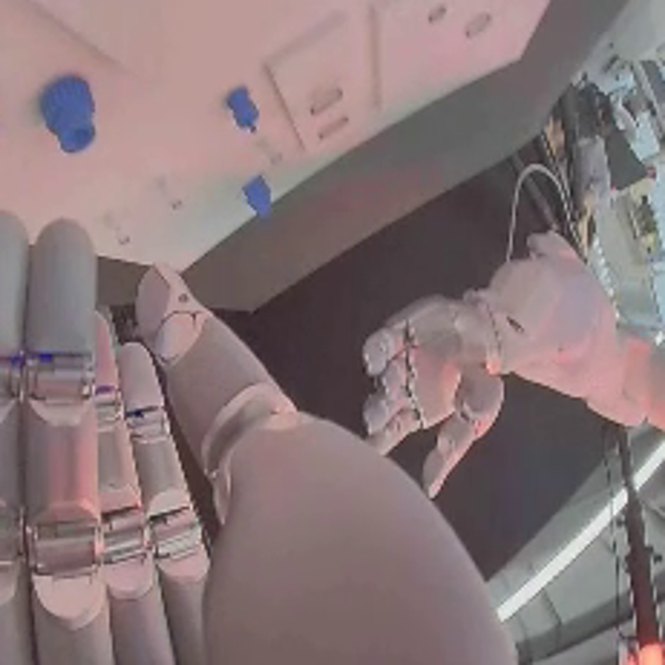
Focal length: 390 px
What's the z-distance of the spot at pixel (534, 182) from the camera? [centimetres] 80.2 centimetres
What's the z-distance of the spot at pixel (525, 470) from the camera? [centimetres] 138.6 centimetres
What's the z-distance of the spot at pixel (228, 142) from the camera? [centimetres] 25.2 centimetres
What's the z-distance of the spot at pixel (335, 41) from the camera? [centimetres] 20.8 centimetres
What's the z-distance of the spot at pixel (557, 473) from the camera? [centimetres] 144.1 centimetres
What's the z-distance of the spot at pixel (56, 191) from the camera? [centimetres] 17.6 centimetres
